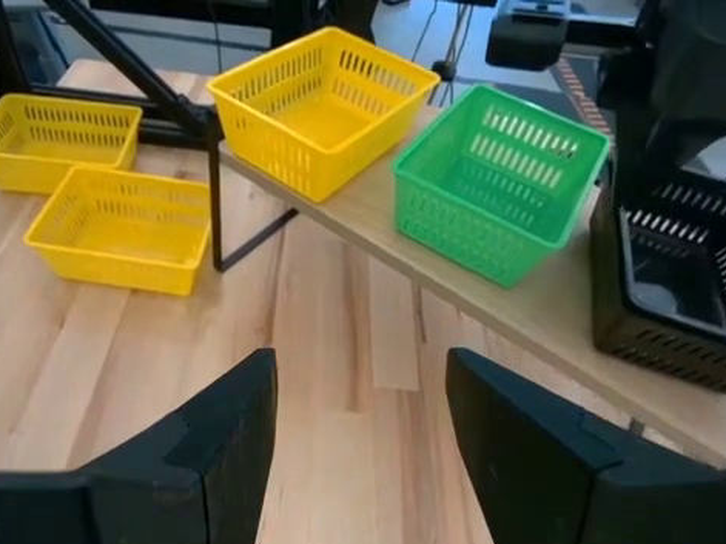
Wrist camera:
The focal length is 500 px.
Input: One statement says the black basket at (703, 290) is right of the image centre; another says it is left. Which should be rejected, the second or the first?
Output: The second
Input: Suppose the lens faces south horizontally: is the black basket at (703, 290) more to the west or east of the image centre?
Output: West
